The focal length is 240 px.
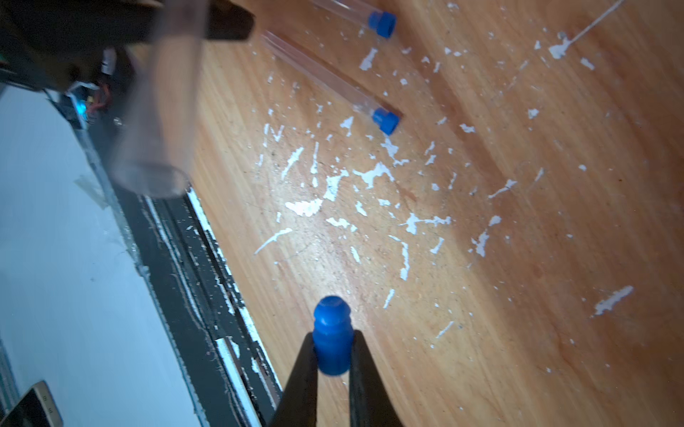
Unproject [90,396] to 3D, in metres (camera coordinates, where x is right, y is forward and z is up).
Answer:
(-0.360, 0.353, -0.261)

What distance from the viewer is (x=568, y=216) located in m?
0.18

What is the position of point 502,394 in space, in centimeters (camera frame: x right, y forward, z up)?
(13.8, 19.6, -14.3)

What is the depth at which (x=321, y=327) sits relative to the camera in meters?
0.09

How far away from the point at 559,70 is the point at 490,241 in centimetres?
12.7

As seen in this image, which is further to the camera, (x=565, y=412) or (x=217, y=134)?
(x=217, y=134)

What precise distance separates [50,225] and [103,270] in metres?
0.13

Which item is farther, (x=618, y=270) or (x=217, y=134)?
(x=217, y=134)

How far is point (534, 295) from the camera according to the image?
187 millimetres

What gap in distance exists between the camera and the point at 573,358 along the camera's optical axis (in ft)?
0.59

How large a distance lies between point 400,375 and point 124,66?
0.45 m

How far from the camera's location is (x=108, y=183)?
318 mm

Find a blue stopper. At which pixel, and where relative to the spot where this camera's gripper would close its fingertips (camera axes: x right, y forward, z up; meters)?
(332, 335), offset (-0.002, -0.011, 0.009)

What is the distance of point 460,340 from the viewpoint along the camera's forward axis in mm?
204

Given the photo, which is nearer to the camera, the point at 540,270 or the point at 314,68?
the point at 540,270

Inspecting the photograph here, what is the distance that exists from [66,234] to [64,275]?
0.06 metres

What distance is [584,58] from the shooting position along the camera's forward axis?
171 millimetres

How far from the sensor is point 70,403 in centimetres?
36.8
